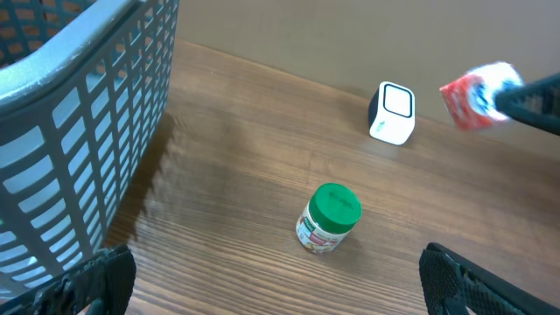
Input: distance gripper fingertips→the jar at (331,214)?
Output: Close to 10.6 inches.
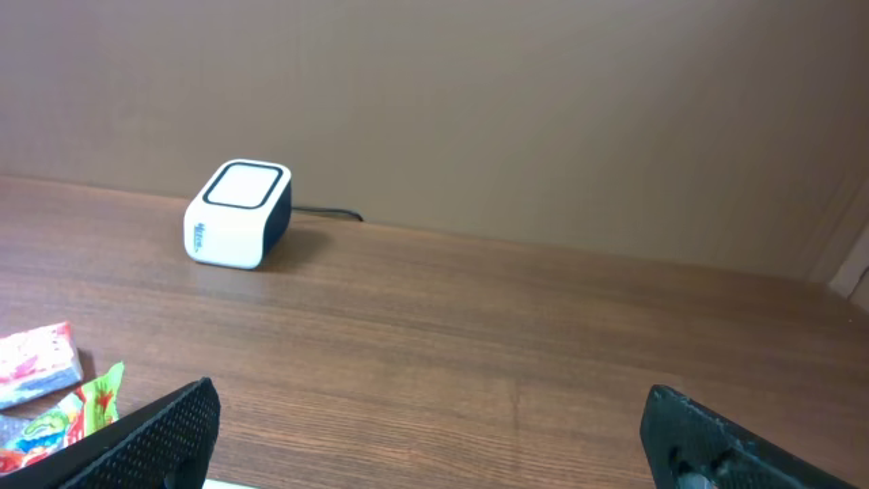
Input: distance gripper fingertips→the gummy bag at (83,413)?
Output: Close to 10.9 inches.
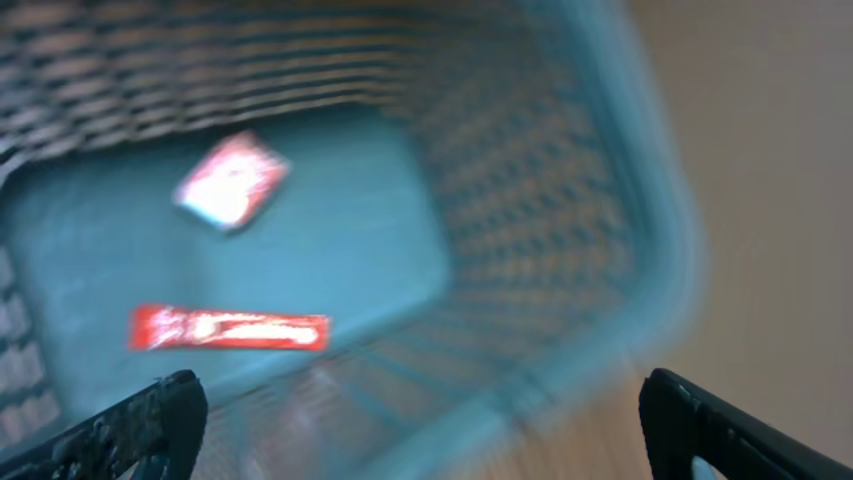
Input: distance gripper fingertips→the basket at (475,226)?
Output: Close to 13.2 inches.
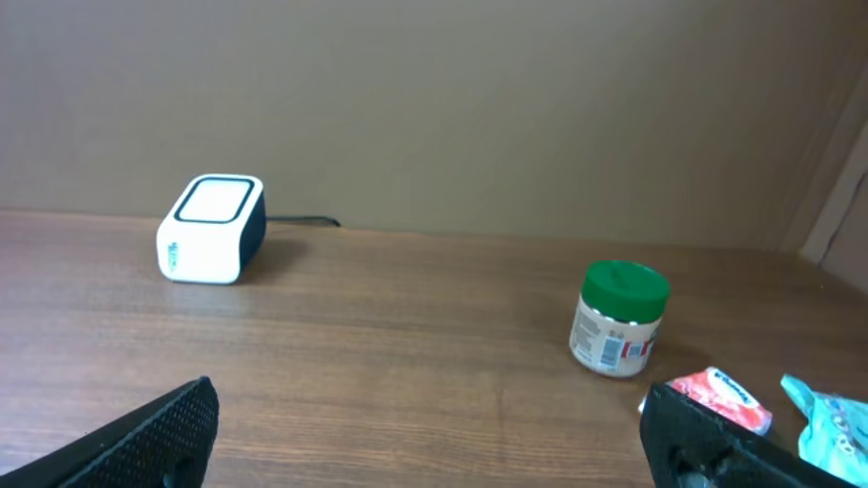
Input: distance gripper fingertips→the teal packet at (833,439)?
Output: Close to 13.9 inches.
